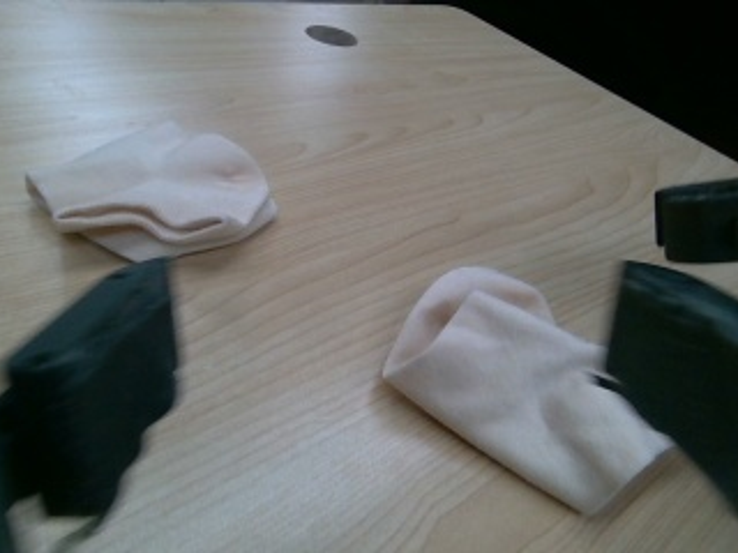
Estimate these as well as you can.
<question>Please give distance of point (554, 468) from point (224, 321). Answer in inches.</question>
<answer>5.3 inches</answer>
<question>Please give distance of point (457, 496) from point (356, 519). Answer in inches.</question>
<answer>1.4 inches</answer>
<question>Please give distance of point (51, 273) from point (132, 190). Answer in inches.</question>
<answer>1.9 inches</answer>
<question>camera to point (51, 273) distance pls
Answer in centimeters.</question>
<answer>19.2 centimeters</answer>
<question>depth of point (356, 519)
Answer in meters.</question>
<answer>0.155 meters</answer>
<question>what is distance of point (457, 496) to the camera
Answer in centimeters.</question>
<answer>16.9 centimeters</answer>
